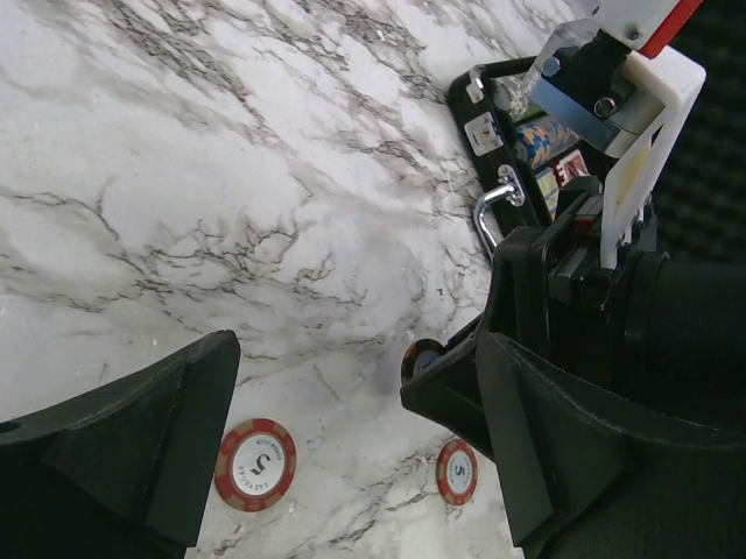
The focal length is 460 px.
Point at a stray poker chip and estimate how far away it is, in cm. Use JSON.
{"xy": [254, 471], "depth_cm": 20.6}
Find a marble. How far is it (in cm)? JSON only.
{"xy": [247, 168], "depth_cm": 23.6}
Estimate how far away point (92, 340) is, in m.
0.174
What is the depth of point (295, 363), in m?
0.233
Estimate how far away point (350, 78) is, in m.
0.305
